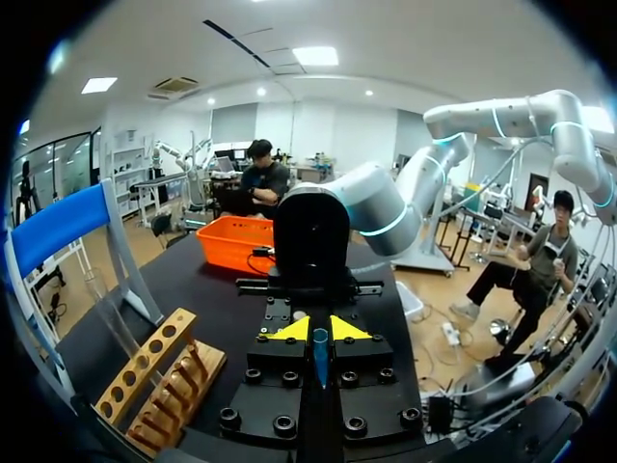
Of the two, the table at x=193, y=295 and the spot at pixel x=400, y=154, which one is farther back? The spot at pixel x=400, y=154, it's more distant.
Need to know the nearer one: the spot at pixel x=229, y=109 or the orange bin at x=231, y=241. The orange bin at x=231, y=241 is closest.
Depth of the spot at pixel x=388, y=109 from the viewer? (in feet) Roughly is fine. 13ft or so.
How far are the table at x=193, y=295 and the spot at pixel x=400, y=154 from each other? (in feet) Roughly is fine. Roughly 18ft in a straight line.
